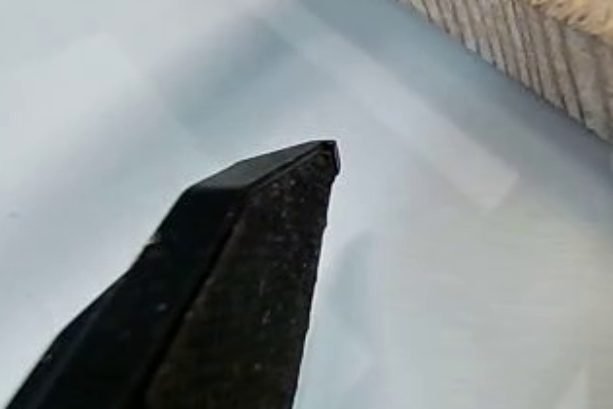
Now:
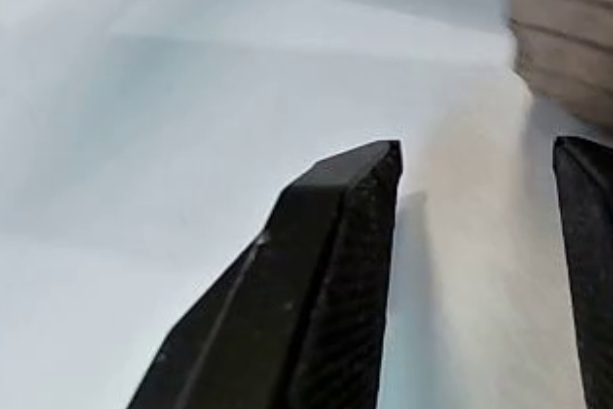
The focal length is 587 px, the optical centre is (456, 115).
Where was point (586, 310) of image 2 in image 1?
on the gripper
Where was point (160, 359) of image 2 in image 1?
on the gripper
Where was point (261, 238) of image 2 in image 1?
on the gripper
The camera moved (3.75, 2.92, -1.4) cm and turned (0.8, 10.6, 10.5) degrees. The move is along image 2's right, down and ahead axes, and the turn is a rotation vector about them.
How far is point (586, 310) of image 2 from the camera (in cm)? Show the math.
Same point in image 1: it moves with the camera, so can't triangulate
Depth ≈ 7.5 cm
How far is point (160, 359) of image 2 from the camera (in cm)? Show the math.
Same point in image 1: it moves with the camera, so can't triangulate
Depth ≈ 5.9 cm
